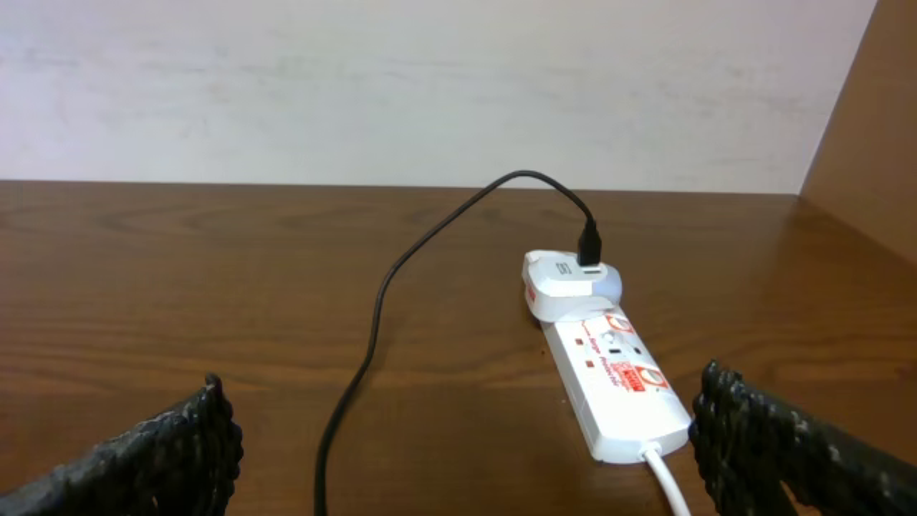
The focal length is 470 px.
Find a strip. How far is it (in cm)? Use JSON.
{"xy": [609, 374], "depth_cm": 29.8}
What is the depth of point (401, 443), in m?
0.278
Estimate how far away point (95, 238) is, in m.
0.463
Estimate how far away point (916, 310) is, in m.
0.427
